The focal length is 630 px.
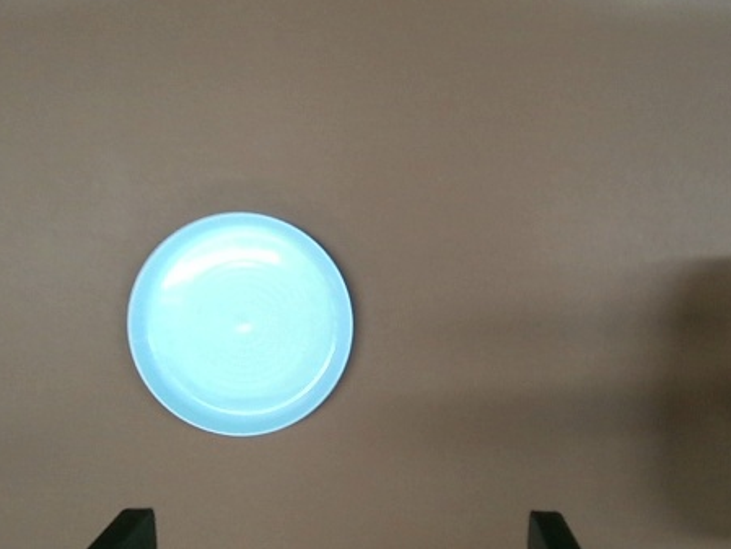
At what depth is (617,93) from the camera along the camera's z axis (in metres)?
0.550

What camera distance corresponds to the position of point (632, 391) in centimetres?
54.7

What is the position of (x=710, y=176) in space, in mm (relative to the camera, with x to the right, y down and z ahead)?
(304, -86, 551)

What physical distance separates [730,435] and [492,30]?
0.416 m

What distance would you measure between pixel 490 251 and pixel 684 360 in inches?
7.86

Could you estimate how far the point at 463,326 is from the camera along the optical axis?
0.546 m

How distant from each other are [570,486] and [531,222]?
23.6 centimetres

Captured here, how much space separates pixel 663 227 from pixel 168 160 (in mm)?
432

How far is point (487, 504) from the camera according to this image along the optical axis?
0.544m

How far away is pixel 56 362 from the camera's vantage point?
0.540 meters

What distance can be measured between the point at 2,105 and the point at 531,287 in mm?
475

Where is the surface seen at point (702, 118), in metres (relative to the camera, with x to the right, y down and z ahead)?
(0.296, -0.137, 0.551)

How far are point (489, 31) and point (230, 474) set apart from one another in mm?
442

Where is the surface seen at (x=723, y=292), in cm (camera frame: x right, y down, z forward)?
(31.8, 1.6, 55.0)

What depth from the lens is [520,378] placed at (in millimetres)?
546

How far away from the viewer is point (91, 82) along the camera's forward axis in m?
0.544

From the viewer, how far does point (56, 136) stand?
0.543 metres

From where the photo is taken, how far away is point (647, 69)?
551 millimetres
